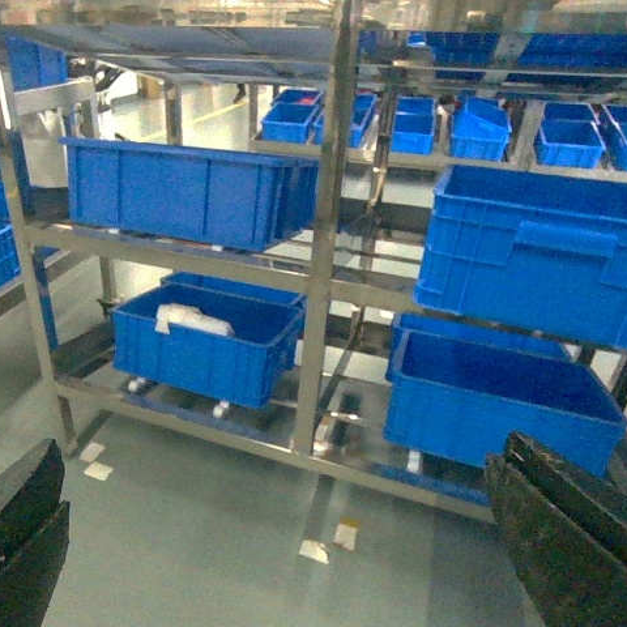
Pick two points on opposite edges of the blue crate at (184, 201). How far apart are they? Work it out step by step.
Physical span ≈ 17.1 cm
Edges: (181, 238), (190, 148)
Span in the image = √((190 − 181)² + (238 − 148)²) = 90 px
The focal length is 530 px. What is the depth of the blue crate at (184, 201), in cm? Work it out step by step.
Depth = focal length × physical span / span in the image = 530 × 17.1 / 90 = 100.7 cm
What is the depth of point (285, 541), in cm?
124.6
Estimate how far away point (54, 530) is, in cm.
9.2
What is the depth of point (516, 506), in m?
0.094
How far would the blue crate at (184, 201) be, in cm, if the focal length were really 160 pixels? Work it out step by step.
Depth = focal length × physical span / span in the image = 160 × 17.1 / 90 = 30.4 cm
